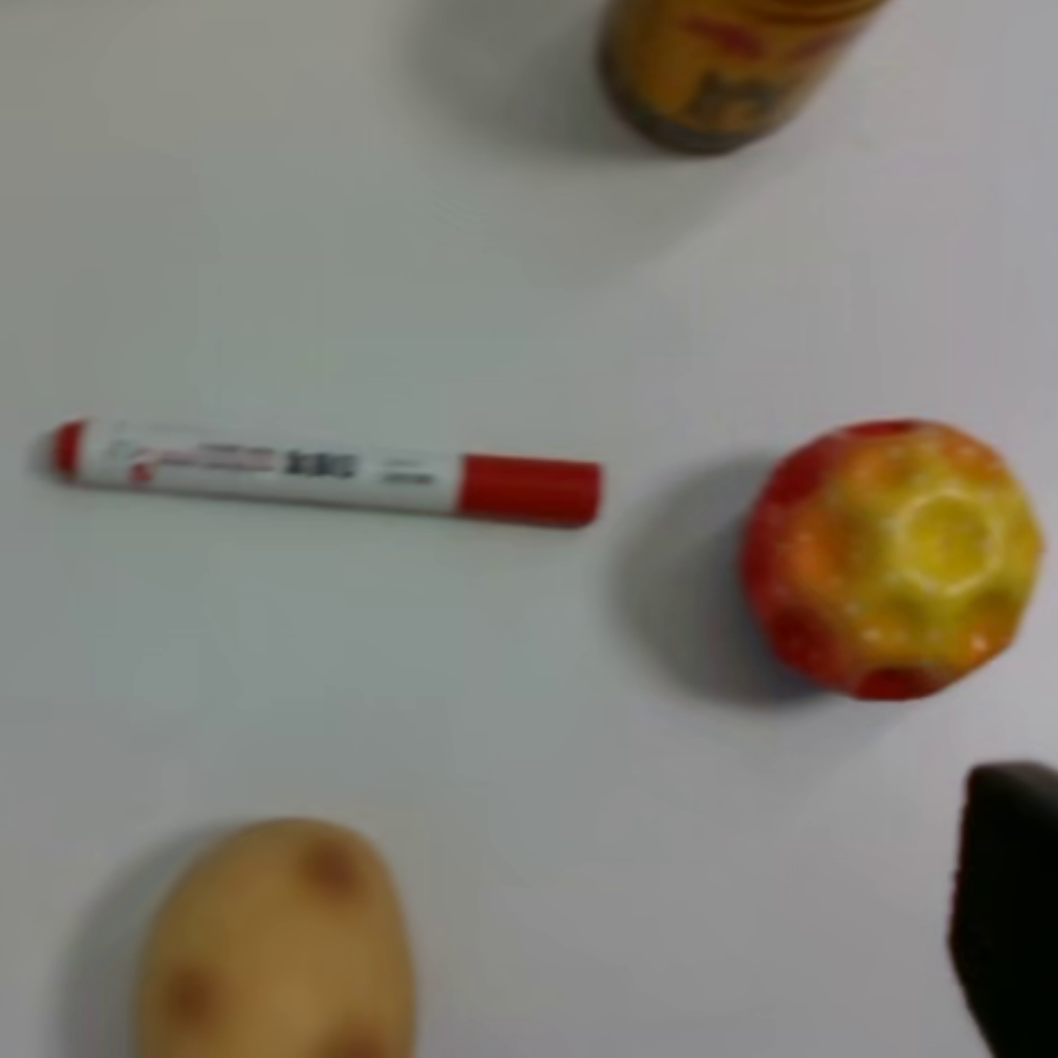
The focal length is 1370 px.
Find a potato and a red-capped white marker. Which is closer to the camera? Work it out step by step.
Potato: pixel (276, 957), depth: about 30.2 cm
Red-capped white marker: pixel (95, 454), depth: about 36.4 cm
Depths: 30.2 < 36.4
Answer: potato
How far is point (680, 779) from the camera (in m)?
0.360
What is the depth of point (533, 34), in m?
0.404
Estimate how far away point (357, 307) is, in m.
0.387
